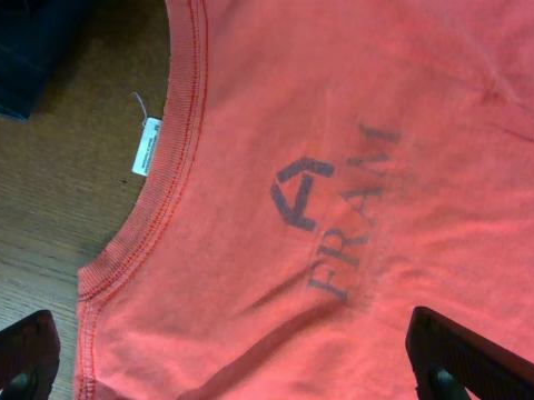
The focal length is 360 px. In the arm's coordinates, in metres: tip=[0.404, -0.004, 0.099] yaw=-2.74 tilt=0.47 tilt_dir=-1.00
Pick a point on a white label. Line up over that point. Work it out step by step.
White label: at (146, 147)
Going straight down, the gripper lands at: (250, 264)
Gap right in the image ≈ -0.059 m
Gap up in the image ≈ 0.064 m
Image right, in the arm's axes = (cos(yaw), sin(yaw)) = (cos(-2.74), sin(-2.74)) = (-0.920, -0.391)
Image up, in the arm's axes = (-sin(yaw), cos(yaw)) = (0.391, -0.920)
Move = gap right * image right + gap up * image up = -0.059 * (-0.920, -0.391) + 0.064 * (0.391, -0.920) = (0.079, -0.036) m
Goal = tip + move = (0.404, -0.004) + (0.079, -0.036) = (0.483, -0.040) m
Distance to move = sqrt(0.079^2 + (-0.036)^2) = 0.087 m
Lined up before moving (within 0.02 m)? 0.087 >= 0.02, so no
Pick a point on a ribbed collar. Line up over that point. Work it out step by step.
Ribbed collar: at (170, 145)
Going straight down, the gripper lands at: (250, 264)
Gap right in the image ≈ -0.044 m
Gap up in the image ≈ 0.065 m
Image right, in the arm's axes = (cos(yaw), sin(yaw)) = (cos(-2.74), sin(-2.74)) = (-0.920, -0.391)
Image up, in the arm's axes = (-sin(yaw), cos(yaw)) = (0.391, -0.920)
Move = gap right * image right + gap up * image up = -0.044 * (-0.920, -0.391) + 0.065 * (0.391, -0.920) = (0.066, -0.043) m
Goal = tip + move = (0.404, -0.004) + (0.066, -0.043) = (0.470, -0.047) m
Distance to move = sqrt(0.066^2 + (-0.043)^2) = 0.079 m
Lined up before moving (within 0.02 m)? 0.079 >= 0.02, so no
